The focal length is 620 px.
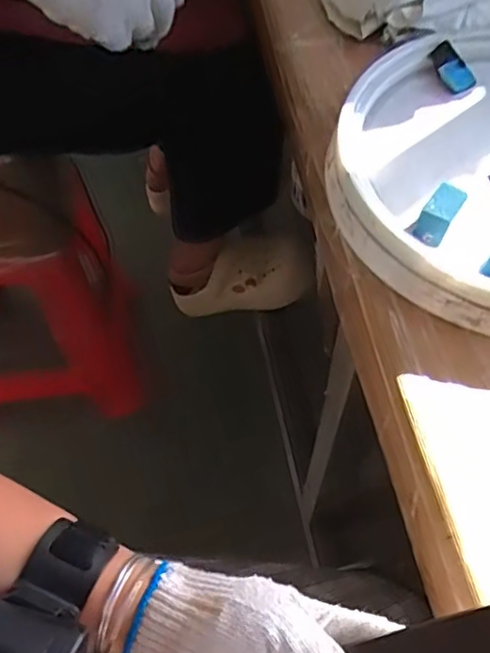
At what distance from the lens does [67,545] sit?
29.3 cm

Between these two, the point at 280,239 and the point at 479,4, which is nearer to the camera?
the point at 479,4

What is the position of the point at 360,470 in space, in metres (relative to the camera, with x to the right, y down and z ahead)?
(0.160, 0.204, 0.826)

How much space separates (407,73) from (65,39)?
1.132 feet

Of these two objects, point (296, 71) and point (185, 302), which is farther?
point (185, 302)

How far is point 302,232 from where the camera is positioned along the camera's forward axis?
3.309 feet

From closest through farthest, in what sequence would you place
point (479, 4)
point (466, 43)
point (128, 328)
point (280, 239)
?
point (466, 43)
point (479, 4)
point (280, 239)
point (128, 328)

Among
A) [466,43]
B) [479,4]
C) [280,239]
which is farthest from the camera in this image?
[280,239]

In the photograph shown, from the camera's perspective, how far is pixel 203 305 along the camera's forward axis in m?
1.107

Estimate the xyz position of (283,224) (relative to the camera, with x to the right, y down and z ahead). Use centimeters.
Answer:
(6.1, -14.3, 100.3)

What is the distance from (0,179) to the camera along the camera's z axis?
80.3 cm

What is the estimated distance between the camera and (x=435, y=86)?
540 millimetres

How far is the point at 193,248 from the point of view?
104.7cm

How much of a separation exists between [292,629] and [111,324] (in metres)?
0.960

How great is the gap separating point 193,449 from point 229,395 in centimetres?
16.7

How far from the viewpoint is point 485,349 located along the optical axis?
42.3cm

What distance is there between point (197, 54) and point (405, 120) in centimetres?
33.5

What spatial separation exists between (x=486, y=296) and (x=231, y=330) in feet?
2.916

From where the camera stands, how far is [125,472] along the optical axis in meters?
1.398

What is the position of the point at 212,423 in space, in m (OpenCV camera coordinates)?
(-0.074, 0.235, 1.400)

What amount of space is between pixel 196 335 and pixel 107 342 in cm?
17.4

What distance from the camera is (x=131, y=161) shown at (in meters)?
0.898
